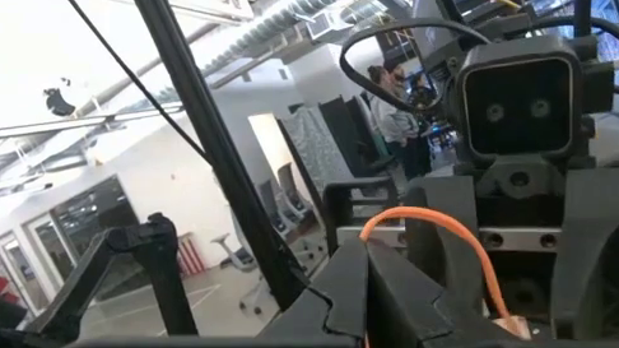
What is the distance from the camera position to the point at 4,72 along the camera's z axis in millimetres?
3867

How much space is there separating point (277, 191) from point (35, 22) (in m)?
2.84

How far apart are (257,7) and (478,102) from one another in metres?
5.03

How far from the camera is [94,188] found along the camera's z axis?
4707mm

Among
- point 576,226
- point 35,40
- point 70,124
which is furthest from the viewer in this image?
point 70,124

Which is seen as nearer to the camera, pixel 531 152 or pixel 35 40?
pixel 531 152

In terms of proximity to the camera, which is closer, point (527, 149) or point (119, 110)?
point (527, 149)

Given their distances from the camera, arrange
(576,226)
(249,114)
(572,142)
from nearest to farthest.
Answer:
(576,226), (572,142), (249,114)

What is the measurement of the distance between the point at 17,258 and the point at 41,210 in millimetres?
517

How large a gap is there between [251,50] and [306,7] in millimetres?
887

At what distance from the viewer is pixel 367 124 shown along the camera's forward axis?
5067 millimetres

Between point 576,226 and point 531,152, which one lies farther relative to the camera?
point 531,152

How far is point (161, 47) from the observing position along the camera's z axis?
1.978ft

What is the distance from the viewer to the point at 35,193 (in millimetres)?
4499

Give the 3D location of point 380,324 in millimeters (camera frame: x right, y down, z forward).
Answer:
(14, 31, 83)

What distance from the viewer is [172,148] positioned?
4.78m

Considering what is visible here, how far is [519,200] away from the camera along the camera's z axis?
17.4 cm

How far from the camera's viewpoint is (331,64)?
5371 millimetres

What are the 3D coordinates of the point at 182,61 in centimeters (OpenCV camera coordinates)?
(-17.9, -15.9, 60.0)

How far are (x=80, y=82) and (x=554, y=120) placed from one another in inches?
198.78

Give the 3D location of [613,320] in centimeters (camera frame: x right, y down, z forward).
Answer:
(11.0, 5.3, 14.2)

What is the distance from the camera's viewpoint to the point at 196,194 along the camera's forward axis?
472.3 cm
